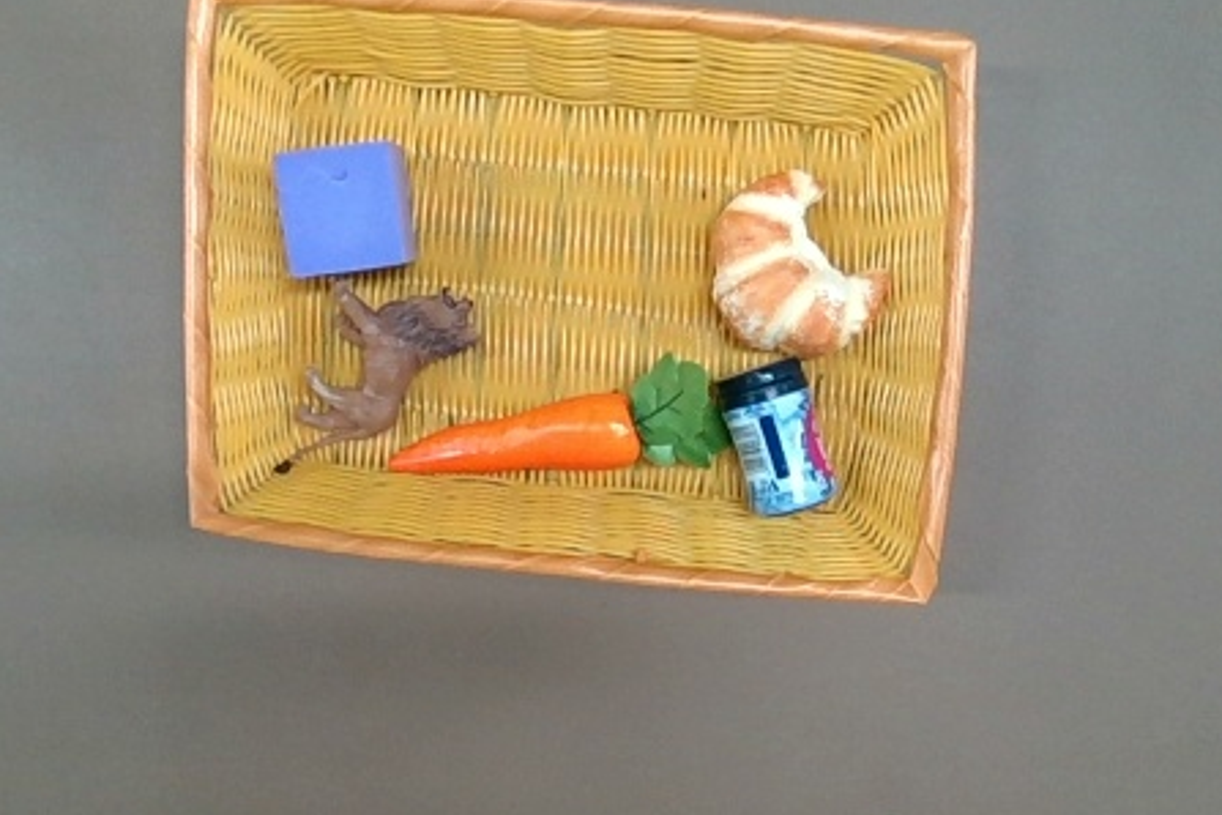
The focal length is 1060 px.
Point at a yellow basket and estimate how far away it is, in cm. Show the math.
Location: (580, 135)
Edges: (186, 258), (966, 319)
Span in the image = sqrt((966 - 186)^2 + (319 - 258)^2) = 782 px
Actual span: about 39.3 cm
Depth = focal length * actual span / span in the image = 1060 * 39.3 / 782 = 53.3 cm
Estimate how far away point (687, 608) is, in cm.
60.9
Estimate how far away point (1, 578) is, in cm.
62.3
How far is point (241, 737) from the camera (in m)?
0.63
